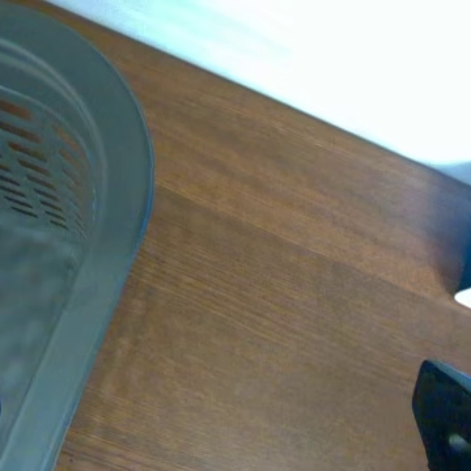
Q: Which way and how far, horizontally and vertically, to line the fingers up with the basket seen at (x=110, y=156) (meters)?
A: Approximately 0.037 m left and 0.029 m up.
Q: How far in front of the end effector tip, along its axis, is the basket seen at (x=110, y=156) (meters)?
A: Estimated 0.087 m.
